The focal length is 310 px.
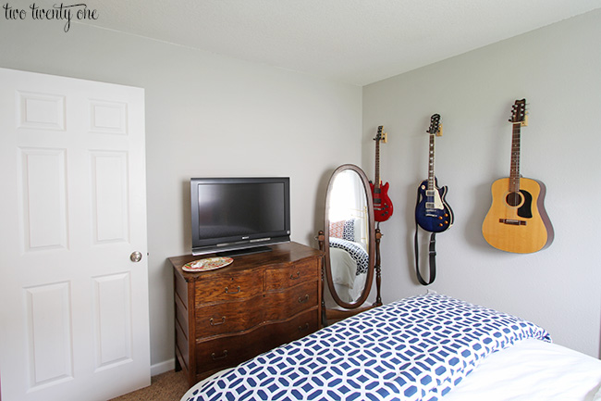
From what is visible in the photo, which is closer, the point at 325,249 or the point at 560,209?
the point at 560,209

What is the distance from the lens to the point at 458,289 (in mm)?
2604

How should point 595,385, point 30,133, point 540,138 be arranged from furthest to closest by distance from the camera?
point 540,138 > point 30,133 > point 595,385

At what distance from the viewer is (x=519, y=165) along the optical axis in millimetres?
2127

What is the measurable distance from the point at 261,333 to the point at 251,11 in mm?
2070

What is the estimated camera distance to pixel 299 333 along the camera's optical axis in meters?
2.40

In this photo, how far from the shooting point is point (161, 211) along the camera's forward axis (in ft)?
7.55

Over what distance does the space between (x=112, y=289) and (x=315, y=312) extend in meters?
1.45

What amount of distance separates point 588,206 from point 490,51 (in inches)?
49.5

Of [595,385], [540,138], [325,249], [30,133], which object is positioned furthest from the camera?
[325,249]

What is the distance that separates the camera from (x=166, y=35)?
7.13ft

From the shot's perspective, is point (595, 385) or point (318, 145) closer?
point (595, 385)

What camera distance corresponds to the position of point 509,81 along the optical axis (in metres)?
2.23

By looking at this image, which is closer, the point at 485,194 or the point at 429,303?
the point at 429,303

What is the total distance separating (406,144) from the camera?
116 inches

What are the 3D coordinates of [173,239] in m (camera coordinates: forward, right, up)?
(2.36, -0.96, -0.29)

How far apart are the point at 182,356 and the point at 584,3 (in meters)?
3.31

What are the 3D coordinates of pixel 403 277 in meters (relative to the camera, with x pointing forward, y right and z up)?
(3.04, 1.00, -0.74)

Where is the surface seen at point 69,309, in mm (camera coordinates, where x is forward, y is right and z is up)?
(1864, -1372, -649)

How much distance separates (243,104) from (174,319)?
1792mm

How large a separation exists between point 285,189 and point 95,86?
147 centimetres

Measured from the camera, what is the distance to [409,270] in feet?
9.78

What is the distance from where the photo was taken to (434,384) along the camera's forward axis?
111 cm
